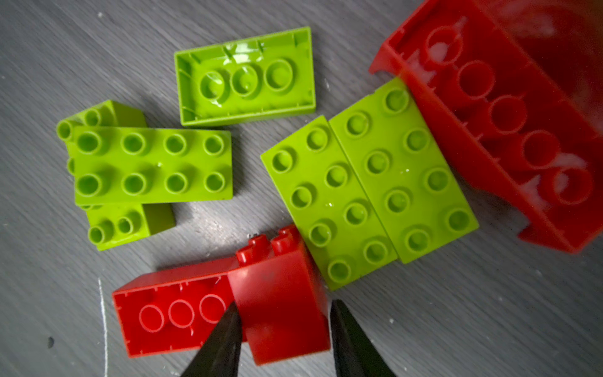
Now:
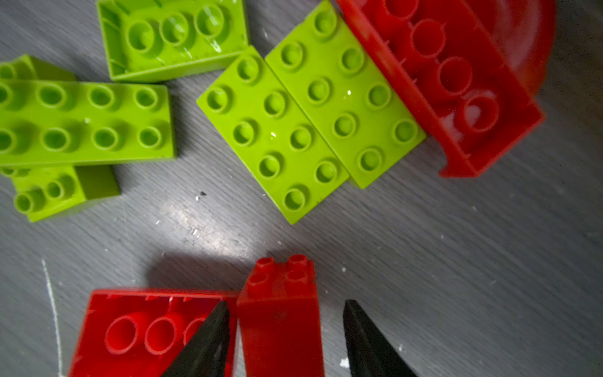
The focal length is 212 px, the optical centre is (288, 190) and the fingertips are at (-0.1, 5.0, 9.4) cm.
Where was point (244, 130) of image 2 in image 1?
[303, 194]
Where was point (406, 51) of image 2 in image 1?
[482, 127]
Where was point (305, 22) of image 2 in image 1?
[374, 93]
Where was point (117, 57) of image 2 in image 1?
[188, 103]
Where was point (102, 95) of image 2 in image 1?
[174, 142]
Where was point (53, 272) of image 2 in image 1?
[107, 291]
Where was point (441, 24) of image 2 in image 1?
[520, 99]
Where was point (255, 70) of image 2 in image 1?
[323, 141]
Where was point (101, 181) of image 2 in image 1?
[161, 215]
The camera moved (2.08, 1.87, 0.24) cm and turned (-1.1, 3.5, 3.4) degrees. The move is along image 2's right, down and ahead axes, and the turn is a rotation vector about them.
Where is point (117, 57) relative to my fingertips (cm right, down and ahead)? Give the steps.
Match in image 1: (188, 103)
Lens distortion: small
With the camera's turn undone = (188, 103) rotated by (1.1, -3.5, -3.4) degrees = (165, 102)
Parallax in x = 165 - 117 = 48 px
Pixels from centre = 165 - 288 = -123 px
Depth = (focal length * move right - pixels from centre * move ahead) / parallax = (212 * 2.08 - (-123) * 0.24) / 48 = (440.96 - (-29.52)) / 48 = 470.48 / 48 = 9.8 cm
Right of the camera ≈ -7.9 cm
Down from the camera ≈ -5.8 cm
From the fingertips = (right, down, depth) - fingertips = (-7.9, -5.8, 9.8) - (-0.1, 5.0, 9.4) = (-7.8, -10.8, 0.4) cm
Would the fingertips close on that exact spot? no
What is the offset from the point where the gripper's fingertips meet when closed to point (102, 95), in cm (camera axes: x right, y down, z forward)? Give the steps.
Match in image 1: (174, 142)
Lens distortion: small
With the camera's turn undone = (174, 142) rotated by (1.1, -3.5, -3.4) degrees = (153, 143)
Parallax in x = 153 - 102 = 51 px
Pixels from centre = 153 - 288 = -135 px
Depth = (focal length * move right - pixels from centre * move ahead) / parallax = (212 * 2.08 - (-135) * 0.24) / 51 = (440.96 - (-32.4)) / 51 = 473.36 / 51 = 9.3 cm
Right of the camera ≈ -8.1 cm
Down from the camera ≈ -3.9 cm
From the fingertips = (right, down, depth) - fingertips = (-8.1, -3.9, 9.3) - (-0.1, 5.0, 9.4) = (-8.0, -8.9, -0.1) cm
Would the fingertips close on that exact spot? no
